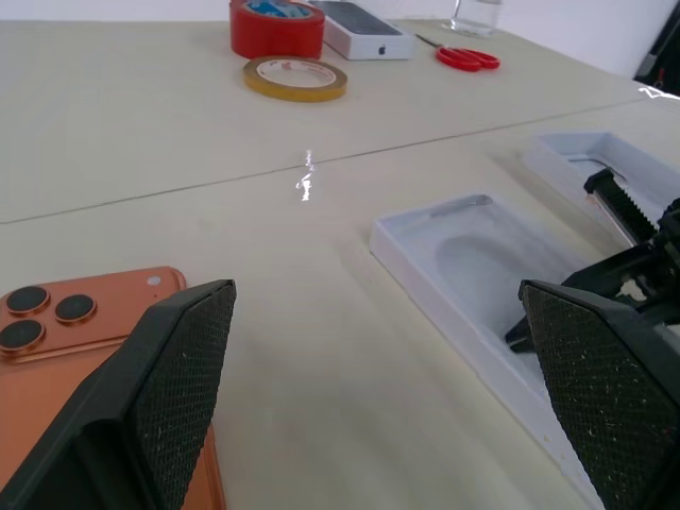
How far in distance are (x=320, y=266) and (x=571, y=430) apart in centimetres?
16.3

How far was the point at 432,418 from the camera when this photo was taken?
6.72 inches

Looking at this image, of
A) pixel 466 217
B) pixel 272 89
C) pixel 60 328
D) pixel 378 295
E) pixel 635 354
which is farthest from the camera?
pixel 272 89

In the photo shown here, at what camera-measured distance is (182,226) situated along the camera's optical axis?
0.241 metres

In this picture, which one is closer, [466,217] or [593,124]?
[466,217]

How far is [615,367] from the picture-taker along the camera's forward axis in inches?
2.68

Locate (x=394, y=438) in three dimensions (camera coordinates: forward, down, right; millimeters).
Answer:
(162, 71, 21)

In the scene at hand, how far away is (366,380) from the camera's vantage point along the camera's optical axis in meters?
0.180

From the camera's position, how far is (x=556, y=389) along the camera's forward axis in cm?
8.7

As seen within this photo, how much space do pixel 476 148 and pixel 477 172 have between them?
4.7 centimetres

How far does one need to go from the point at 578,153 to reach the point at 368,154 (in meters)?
0.204

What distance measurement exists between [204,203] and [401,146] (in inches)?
6.92

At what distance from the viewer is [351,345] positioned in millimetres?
194

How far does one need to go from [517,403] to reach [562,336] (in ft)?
0.367

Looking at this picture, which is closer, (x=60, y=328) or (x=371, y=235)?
(x=60, y=328)

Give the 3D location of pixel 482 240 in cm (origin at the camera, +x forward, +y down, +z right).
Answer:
(26.5, -1.0, 9.1)

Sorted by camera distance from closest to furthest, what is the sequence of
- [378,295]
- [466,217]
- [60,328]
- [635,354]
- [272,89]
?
[635,354], [60,328], [378,295], [466,217], [272,89]

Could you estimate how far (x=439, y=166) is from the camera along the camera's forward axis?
33.4 centimetres

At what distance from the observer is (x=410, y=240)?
0.256 metres

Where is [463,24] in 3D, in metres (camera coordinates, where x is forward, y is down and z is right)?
(0.699, -0.392, 0.209)

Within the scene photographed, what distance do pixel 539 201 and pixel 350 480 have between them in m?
0.253

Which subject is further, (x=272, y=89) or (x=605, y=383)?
(x=272, y=89)

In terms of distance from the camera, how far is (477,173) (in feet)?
1.096
